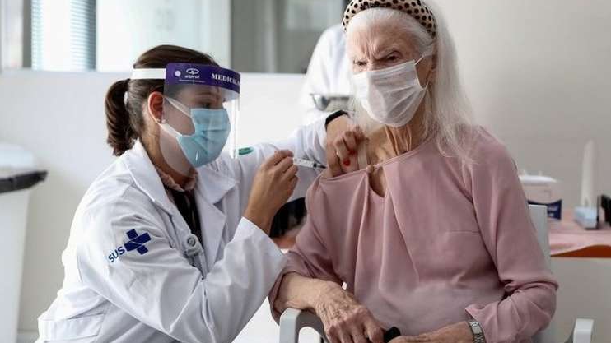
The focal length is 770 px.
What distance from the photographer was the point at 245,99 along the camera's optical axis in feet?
10.7

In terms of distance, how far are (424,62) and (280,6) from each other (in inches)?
66.9

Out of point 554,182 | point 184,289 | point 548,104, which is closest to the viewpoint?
point 184,289

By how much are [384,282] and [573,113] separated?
1.58m

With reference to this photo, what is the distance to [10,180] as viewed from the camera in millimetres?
3049

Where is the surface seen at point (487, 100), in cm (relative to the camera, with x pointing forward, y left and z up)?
(304, -72, 28)

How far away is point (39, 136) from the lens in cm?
345

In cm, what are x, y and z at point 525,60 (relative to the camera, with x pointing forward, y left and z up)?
(300, -86, 43)

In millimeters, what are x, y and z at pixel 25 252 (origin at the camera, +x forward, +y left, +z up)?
(3510, 1278, -373)

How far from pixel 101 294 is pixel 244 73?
1.76 meters

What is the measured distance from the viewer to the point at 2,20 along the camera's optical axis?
3478 mm

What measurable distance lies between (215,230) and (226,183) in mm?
159

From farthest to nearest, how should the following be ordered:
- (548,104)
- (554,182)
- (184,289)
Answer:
1. (548,104)
2. (554,182)
3. (184,289)

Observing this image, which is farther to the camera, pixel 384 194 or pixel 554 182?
pixel 554 182

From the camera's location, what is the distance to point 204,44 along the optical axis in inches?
134

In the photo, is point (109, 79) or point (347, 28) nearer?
point (347, 28)

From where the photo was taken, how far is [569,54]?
117 inches

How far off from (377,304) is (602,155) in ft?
5.33

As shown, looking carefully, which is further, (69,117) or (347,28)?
(69,117)

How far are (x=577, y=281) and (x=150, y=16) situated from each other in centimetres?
214

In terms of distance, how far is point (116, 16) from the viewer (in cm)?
344

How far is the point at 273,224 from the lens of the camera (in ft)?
7.47

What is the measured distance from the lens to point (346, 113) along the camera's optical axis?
82.4 inches
